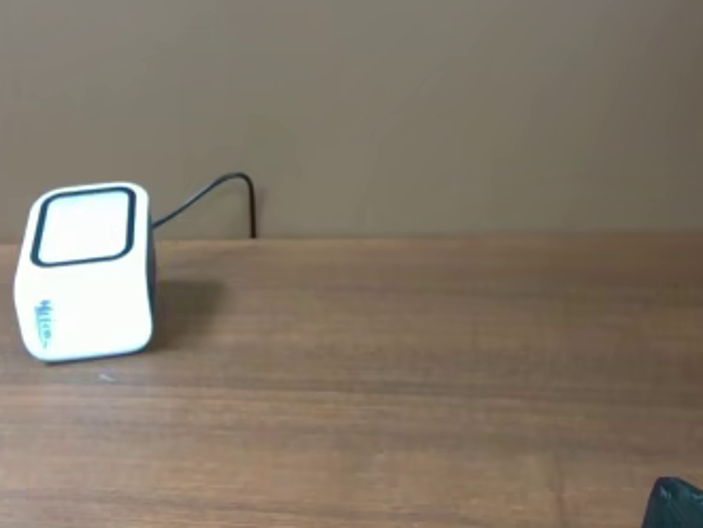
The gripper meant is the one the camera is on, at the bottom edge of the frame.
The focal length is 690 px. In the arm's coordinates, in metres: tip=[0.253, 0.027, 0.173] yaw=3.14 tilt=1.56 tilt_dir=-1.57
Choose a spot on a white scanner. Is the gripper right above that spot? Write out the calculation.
White scanner: pixel (86, 267)
Where the gripper would land: below the picture
Gap right in the picture ≈ -0.160 m
Gap up in the picture ≈ 0.347 m
Picture right, in the arm's axes = (cos(yaw), sin(yaw)) = (cos(3.14), sin(3.14)) = (-1.000, 0.002)
Picture up, in the arm's axes = (-sin(yaw), cos(yaw)) = (-0.002, -1.000)
Move = gap right · picture right + gap up · picture up = -0.160 · (-1.000, 0.002) + 0.347 · (-0.002, -1.000) = (0.159, -0.347) m
New position = tip + move = (0.253, 0.027) + (0.159, -0.347) = (0.412, -0.320) m
Length of the move = √(0.159² + (-0.347)²) = 0.382 m
Lined up (within 0.02 m)? 0.382 ≥ 0.02, so no
